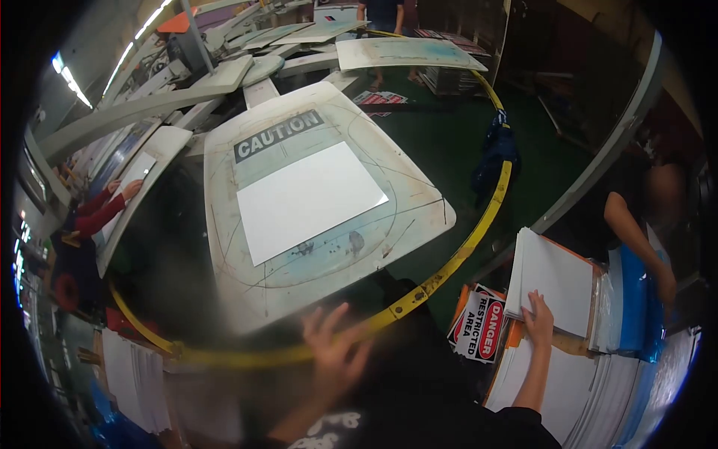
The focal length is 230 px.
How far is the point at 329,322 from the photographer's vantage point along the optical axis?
29.4 cm

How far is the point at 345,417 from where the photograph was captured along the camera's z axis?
0.23 m

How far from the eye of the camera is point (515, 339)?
16.85 inches

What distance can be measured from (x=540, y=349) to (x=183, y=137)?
152.2cm

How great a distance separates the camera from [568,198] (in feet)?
1.26

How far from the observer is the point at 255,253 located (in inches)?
19.46

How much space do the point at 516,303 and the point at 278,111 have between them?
1.02 meters

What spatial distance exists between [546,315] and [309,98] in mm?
1056

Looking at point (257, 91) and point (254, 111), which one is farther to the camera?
point (257, 91)

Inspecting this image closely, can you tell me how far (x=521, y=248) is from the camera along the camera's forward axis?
53.5 centimetres

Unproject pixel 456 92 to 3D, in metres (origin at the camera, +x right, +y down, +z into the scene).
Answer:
(0.963, -1.405, 1.926)

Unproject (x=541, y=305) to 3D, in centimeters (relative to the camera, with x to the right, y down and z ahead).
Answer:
(41.6, 18.0, 39.5)

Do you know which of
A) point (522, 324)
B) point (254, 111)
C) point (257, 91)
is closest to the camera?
point (522, 324)

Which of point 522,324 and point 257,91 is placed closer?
point 522,324

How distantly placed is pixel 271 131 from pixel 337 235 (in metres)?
0.49

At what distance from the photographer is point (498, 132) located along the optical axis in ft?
3.04

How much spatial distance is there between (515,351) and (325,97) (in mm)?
1033

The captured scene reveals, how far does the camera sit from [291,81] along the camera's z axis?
5.067ft

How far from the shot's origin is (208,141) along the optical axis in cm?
75.2

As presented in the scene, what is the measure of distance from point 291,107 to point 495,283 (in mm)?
1731

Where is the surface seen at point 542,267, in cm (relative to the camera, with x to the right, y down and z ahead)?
(51.2, 11.1, 50.2)

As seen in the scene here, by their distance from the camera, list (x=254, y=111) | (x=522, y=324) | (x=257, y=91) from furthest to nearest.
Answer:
(x=257, y=91)
(x=254, y=111)
(x=522, y=324)
